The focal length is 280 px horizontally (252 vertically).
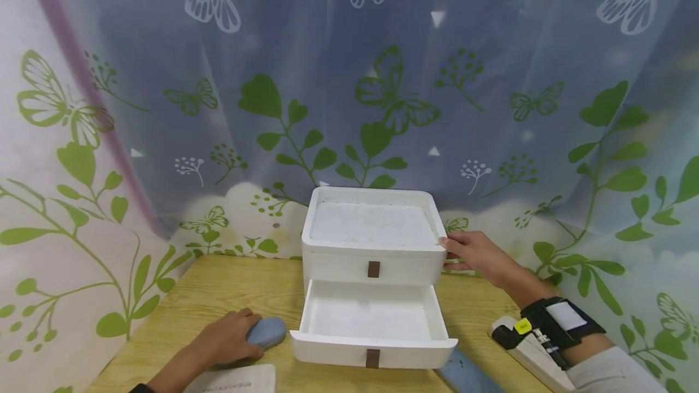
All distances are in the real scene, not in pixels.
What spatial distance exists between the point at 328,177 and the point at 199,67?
0.325 meters

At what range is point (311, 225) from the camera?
1.751 ft

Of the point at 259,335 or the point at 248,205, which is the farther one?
the point at 248,205

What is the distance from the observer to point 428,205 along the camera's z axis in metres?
0.609

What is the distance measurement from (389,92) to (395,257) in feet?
1.087

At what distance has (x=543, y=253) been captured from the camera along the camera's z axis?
690 mm

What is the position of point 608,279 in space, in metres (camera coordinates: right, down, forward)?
(0.536, 0.190, 0.570)

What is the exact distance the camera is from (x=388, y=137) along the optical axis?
0.552 m

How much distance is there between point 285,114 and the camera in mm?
512

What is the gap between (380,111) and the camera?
516 millimetres

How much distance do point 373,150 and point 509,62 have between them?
0.279 meters

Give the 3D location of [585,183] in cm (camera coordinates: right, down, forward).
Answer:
(47.7, -3.1, 55.6)

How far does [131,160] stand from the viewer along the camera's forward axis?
548mm

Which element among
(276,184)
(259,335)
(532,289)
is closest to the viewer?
(532,289)

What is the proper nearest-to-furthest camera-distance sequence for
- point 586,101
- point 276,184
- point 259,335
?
1. point 586,101
2. point 259,335
3. point 276,184

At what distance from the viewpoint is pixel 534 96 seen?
1.522ft

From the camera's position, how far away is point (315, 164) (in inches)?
23.38

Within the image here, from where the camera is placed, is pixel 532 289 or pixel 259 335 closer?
pixel 532 289

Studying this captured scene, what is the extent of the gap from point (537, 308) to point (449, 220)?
1.065 feet

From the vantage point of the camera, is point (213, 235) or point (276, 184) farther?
point (213, 235)

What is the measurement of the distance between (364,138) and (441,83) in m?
0.175

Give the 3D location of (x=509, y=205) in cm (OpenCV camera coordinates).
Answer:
(35.2, 2.3, 60.4)

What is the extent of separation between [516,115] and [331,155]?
0.350 meters
